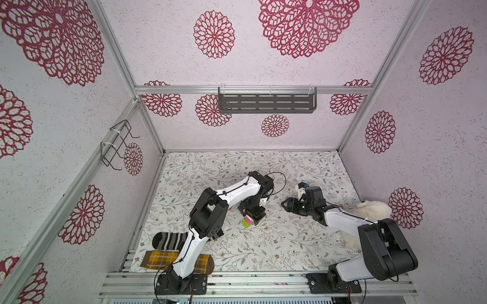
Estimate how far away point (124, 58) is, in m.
0.846
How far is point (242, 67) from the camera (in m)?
0.876
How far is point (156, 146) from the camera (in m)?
1.225
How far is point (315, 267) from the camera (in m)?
0.798
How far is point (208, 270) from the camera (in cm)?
78.5
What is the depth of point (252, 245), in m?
0.861
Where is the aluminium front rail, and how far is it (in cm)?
(137, 285), 76.8 cm
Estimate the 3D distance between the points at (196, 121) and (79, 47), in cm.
56.4
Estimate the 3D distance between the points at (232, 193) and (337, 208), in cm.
37.5
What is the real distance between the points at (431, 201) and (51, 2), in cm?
139.1
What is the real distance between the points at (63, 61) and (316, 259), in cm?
116.7
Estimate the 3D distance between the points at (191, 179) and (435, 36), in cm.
119.3
